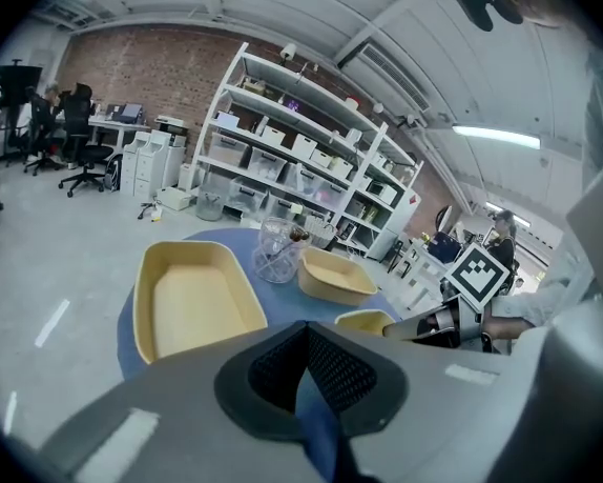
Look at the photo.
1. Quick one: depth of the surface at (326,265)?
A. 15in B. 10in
A. 15in
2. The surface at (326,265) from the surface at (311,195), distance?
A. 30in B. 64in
B. 64in
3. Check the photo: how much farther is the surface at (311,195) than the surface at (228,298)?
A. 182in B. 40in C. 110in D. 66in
D. 66in
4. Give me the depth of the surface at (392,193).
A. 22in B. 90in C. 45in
B. 90in
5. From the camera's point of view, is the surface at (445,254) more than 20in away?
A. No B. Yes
B. Yes
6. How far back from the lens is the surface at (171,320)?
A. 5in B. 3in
A. 5in
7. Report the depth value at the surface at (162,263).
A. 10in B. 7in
B. 7in
